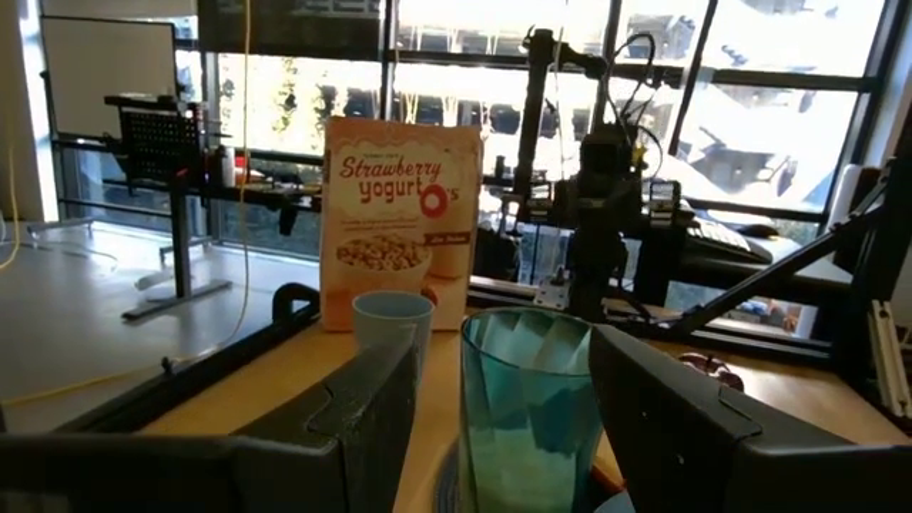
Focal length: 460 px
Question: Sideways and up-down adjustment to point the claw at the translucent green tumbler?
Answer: Lining up the fingers on the translucent green tumbler means moving them 2.3 cm right and 9.3 cm down.

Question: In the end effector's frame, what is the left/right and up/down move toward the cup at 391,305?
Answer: The sideways and vertical offset from the gripper's axis to the cup at 391,305 is 8.1 cm left and 14.5 cm down.

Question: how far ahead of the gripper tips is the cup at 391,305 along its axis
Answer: The forward distance from the fingertips along the approach axis to the cup at 391,305 is 32.4 cm.

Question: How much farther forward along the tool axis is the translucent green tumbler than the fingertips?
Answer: Looking down the gripper's axis, the fingertips are behind the translucent green tumbler by 8.0 cm.

